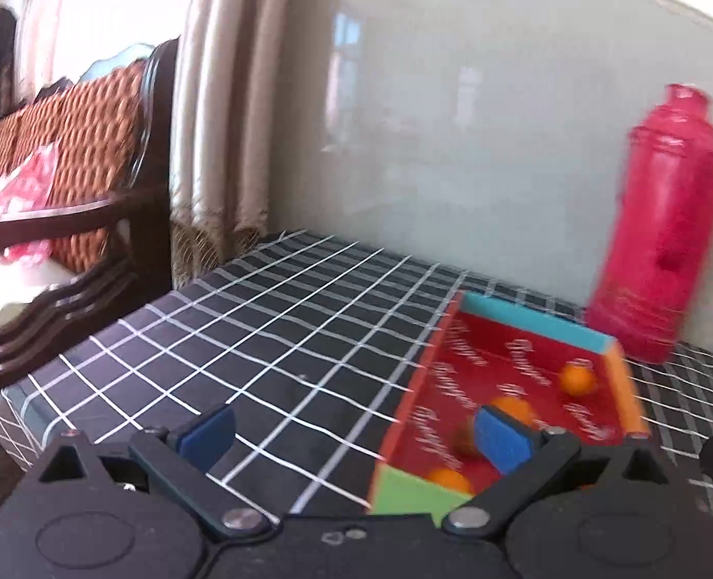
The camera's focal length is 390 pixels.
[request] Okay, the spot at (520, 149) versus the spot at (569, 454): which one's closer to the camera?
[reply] spot at (569, 454)
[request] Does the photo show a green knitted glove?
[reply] no
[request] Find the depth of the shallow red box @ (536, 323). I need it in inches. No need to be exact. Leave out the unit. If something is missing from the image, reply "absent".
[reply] 13
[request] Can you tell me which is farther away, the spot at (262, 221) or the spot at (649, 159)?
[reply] spot at (262, 221)
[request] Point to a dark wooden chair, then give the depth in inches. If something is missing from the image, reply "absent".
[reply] (62, 174), 29 in
